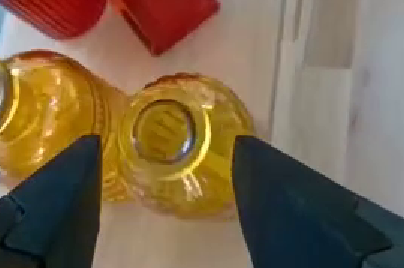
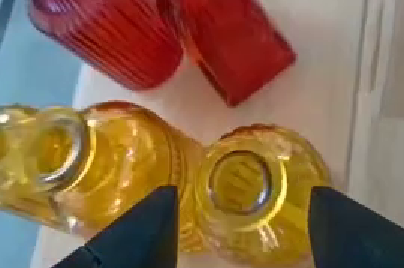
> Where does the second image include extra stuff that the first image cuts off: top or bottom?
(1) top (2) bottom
1
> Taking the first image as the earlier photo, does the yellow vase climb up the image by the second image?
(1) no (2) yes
1
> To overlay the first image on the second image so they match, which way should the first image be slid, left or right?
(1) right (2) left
1
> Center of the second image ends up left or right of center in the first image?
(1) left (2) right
1
